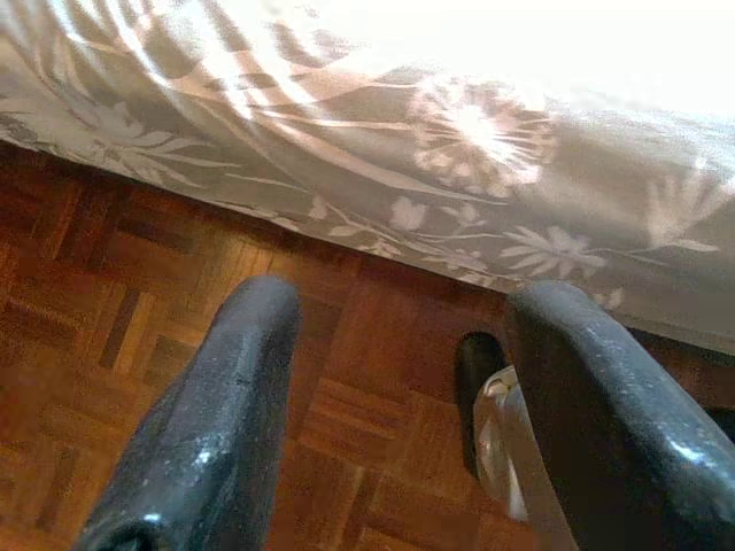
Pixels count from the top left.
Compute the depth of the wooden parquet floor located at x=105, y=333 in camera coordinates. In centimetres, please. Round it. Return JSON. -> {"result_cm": 72}
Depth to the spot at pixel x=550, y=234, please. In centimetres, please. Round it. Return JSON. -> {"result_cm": 33}
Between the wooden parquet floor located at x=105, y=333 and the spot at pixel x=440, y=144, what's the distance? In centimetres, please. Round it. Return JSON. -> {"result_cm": 65}
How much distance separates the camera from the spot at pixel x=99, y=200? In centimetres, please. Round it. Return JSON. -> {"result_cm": 74}
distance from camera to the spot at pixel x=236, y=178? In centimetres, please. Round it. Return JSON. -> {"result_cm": 40}
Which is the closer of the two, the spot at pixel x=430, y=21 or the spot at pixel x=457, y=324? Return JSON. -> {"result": "spot at pixel x=430, y=21"}
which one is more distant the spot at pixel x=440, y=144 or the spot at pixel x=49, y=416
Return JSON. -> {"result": "spot at pixel x=49, y=416"}
